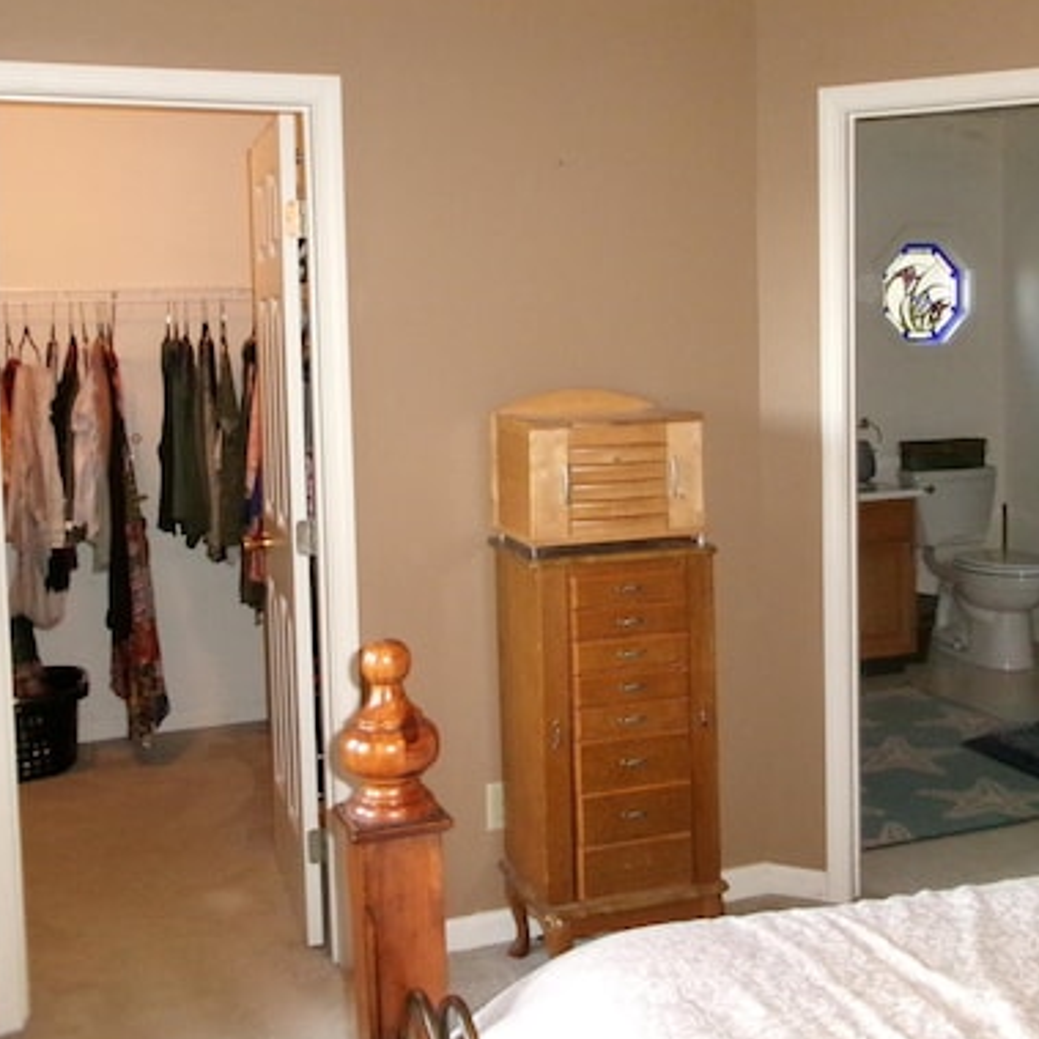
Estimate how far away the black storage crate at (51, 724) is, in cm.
478.1
